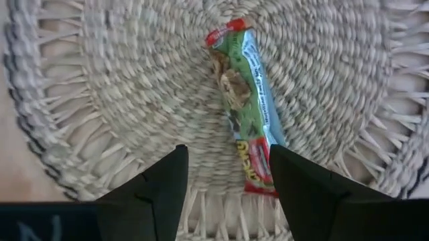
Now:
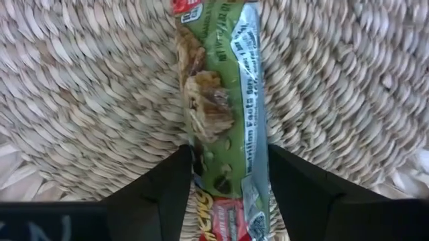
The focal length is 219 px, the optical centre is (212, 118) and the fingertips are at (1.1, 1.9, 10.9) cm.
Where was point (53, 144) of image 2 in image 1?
[144, 138]
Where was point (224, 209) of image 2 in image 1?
[256, 147]
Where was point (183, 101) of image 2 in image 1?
[220, 92]
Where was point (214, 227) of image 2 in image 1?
[252, 163]
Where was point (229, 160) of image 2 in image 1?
[253, 115]
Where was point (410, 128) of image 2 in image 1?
[372, 85]
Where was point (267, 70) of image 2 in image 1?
[267, 67]
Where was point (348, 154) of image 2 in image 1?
[335, 110]
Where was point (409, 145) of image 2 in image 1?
[375, 96]
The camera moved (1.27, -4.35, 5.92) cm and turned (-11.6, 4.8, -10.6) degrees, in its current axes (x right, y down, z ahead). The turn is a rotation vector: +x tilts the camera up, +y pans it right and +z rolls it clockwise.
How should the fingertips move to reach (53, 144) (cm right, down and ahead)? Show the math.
In image 1: (144, 138)
Lens distortion: small
Corrected for the turn = (144, 138) rotated by (11.6, -4.8, 10.6) degrees = (124, 79)
Shift in x = 124 - 53 = 71 px
Pixels from centre = 124 - 212 = -88 px
Depth = (focal length · move right - pixels from centre · move ahead) / shift = (219 · 1.27 - (-88) · 5.92) / 71 = (278.13 - (-520.96)) / 71 = 799.09 / 71 = 11.3 cm
Right of the camera = (x - centre x) · depth / focal length = (53 - 212) · 11.3 / 219 = -8.2 cm
Down from the camera = (y - centre y) · depth / focal length = (144 - 118) · 11.3 / 219 = 1.3 cm
Offset = (right, down, depth) - fingertips = (-8.2, 1.3, 11.3) - (1.1, 1.9, 10.9) = (-9.3, -0.6, 0.4) cm
Is that point where the fingertips would close? no
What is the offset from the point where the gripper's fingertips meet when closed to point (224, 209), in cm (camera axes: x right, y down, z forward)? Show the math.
In image 1: (256, 147)
Lens distortion: small
Corrected for the turn = (256, 147) rotated by (11.6, -4.8, 10.6) degrees = (235, 108)
Shift in y = 108 - 209 = -101 px
Pixels from centre = 108 - 118 = -10 px
Depth = (focal length · move down - pixels from centre · move ahead) / shift = (219 · (-4.35) - (-10) · 5.92) / (-101) = (-952.65 - (-59.2)) / (-101) = -893.45 / (-101) = 8.8 cm
Right of the camera = (x - centre x) · depth / focal length = (224 - 212) · 8.8 / 219 = 0.5 cm
Down from the camera = (y - centre y) · depth / focal length = (209 - 118) · 8.8 / 219 = 3.7 cm
Offset = (right, down, depth) - fingertips = (0.5, 3.7, 8.8) - (1.1, 1.9, 10.9) = (-0.6, 1.8, -2.1) cm
Is that point where the fingertips would close? maybe
